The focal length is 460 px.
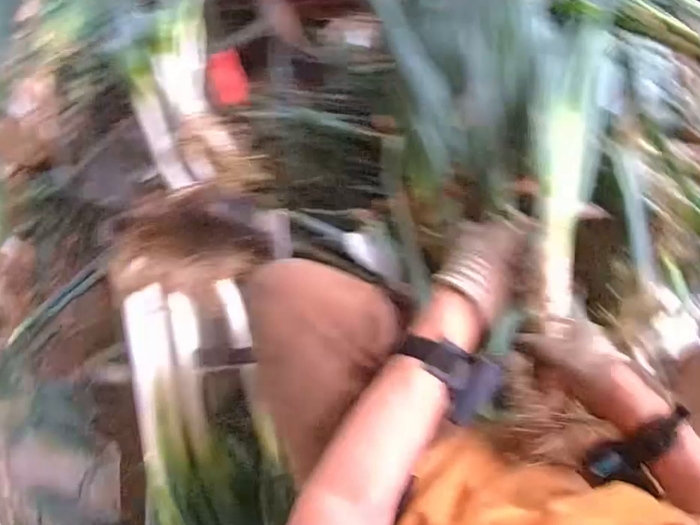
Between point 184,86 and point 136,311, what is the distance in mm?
414

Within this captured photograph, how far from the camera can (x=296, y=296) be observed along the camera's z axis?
49.5cm

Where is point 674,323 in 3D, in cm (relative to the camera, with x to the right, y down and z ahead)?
(46.3, 9.8, 54.4)

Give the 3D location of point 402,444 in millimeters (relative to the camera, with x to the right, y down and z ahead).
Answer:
(40, 155, 371)

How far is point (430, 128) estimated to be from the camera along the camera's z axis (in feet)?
2.253

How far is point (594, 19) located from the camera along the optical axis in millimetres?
686

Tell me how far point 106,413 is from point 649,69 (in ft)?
5.150

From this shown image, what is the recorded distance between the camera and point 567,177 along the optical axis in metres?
0.505

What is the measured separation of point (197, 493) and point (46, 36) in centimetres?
143.1

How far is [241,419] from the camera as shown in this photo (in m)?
0.764

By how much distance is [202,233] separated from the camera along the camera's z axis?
0.775 meters

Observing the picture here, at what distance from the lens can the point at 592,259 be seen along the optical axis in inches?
24.14

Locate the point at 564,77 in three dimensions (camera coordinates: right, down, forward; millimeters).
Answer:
(317, -280, 602)

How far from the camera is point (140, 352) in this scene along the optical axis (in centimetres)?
72.5

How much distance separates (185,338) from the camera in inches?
30.95
